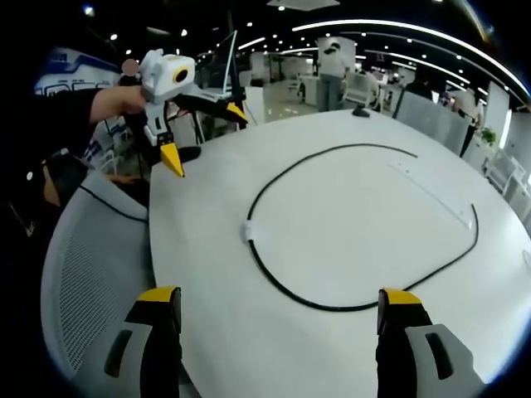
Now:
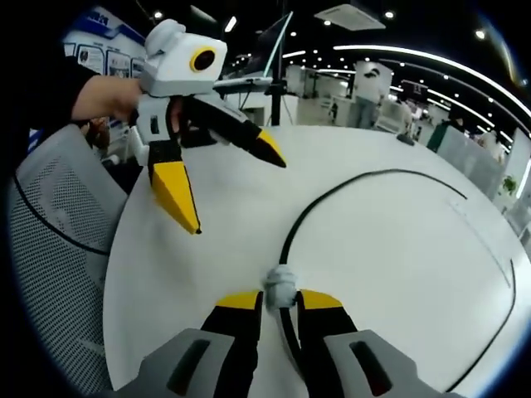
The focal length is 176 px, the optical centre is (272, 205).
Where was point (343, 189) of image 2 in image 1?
[288, 172]
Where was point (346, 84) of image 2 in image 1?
[311, 61]
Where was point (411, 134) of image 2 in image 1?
[381, 100]
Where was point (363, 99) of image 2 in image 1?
[328, 75]
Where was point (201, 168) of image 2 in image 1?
[193, 178]
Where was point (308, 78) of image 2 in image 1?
[272, 62]
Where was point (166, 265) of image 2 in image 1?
[189, 237]
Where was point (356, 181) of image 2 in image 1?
[299, 164]
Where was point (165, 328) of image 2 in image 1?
[195, 266]
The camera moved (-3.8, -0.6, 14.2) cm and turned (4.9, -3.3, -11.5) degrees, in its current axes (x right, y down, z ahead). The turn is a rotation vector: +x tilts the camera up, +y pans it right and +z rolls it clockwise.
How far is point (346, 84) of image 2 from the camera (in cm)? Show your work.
Same point in image 1: (311, 61)
Lens distortion: too large to triangulate
Estimated depth ≈ 406.5 cm
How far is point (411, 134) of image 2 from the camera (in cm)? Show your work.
Same point in image 1: (381, 100)
Lens distortion: too large to triangulate
Estimated depth ≈ 238.5 cm
